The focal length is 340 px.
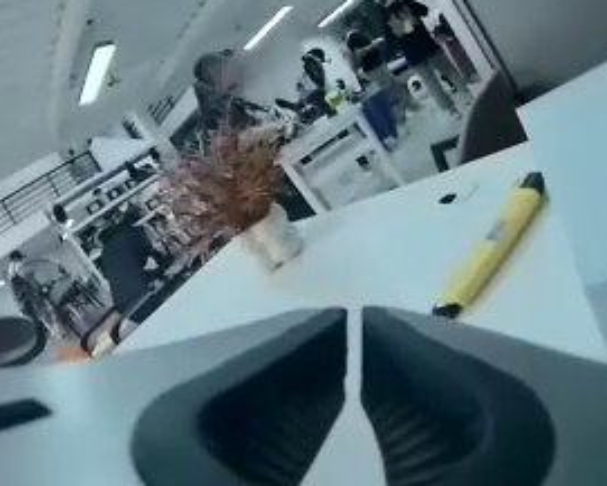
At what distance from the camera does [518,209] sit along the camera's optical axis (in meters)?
0.25

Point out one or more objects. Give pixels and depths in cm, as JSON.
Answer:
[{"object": "yellow marker", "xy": [489, 243], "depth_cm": 25.3}]

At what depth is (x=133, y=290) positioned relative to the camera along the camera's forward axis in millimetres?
1924

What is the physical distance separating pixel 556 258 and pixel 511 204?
69 mm

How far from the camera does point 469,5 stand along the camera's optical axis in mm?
559

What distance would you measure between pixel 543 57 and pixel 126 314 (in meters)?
1.98

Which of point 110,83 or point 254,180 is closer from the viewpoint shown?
point 254,180

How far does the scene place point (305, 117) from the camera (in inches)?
89.54

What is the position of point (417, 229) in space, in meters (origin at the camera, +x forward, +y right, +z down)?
(0.384, 0.131, -0.012)

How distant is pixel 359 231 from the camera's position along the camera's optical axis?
0.49 meters

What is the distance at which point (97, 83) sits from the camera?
3204mm

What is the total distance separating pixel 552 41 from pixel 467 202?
53.1cm

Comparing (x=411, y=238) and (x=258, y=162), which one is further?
(x=258, y=162)

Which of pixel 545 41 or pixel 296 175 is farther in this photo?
pixel 296 175

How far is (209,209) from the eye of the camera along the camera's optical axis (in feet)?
1.68

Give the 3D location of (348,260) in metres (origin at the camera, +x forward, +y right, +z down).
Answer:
(0.439, 0.056, 0.024)

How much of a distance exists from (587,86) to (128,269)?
213.2 cm

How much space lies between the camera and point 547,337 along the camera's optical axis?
177 mm
